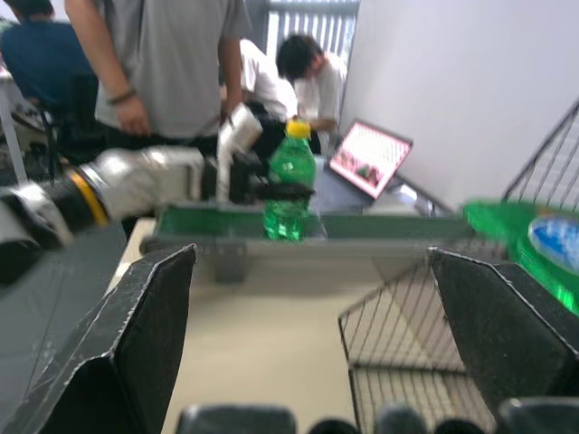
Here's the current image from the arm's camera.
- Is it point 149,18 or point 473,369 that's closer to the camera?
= point 473,369
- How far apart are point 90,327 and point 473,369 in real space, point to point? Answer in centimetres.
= 8.0
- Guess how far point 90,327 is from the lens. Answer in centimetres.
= 6.1
